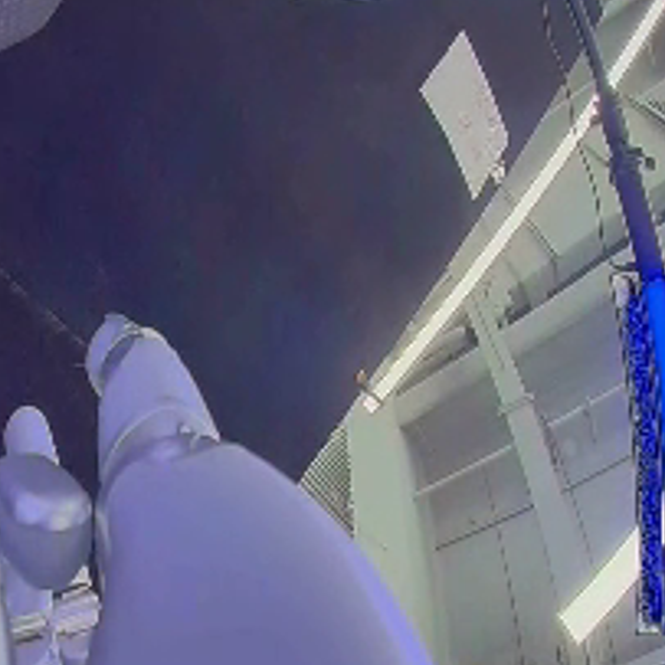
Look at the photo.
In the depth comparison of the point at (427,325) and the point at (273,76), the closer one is the point at (273,76).
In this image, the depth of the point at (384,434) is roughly 2.96 m.
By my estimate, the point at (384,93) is 1.11 m from the camera.
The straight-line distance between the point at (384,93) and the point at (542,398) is 2.41 m.
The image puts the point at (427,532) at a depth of 2.98 m.
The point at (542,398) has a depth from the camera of 3.01 m.
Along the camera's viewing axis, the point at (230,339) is 1.08 m out.
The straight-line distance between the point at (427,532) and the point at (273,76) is 2.63 m.
